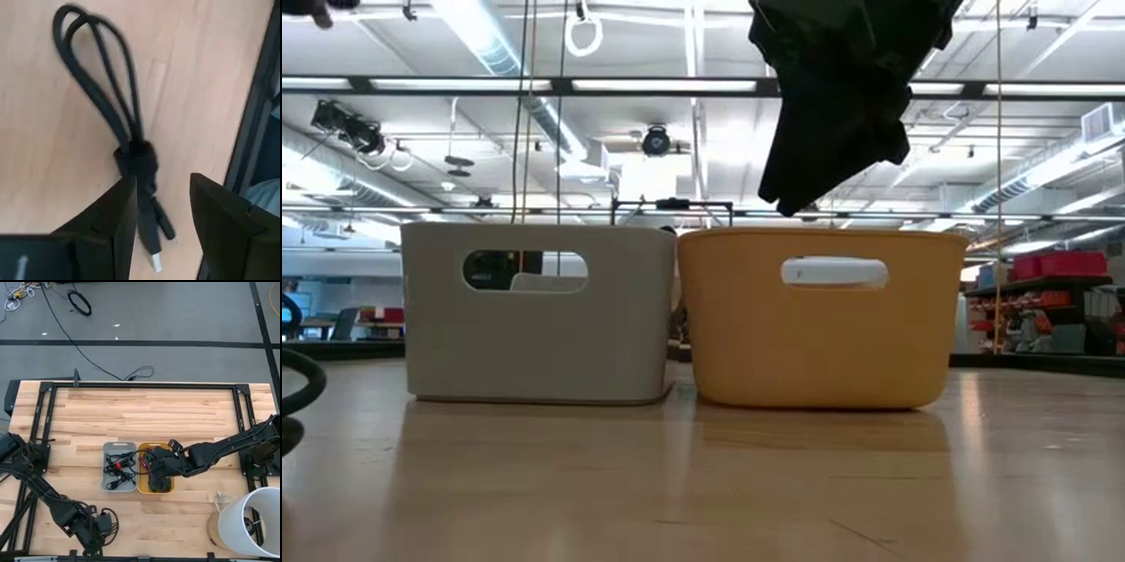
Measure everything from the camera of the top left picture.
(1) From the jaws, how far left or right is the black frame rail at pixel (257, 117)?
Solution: Best guess: 6.6cm to the right.
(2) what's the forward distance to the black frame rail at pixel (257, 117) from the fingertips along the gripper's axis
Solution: Something like 6.7cm.
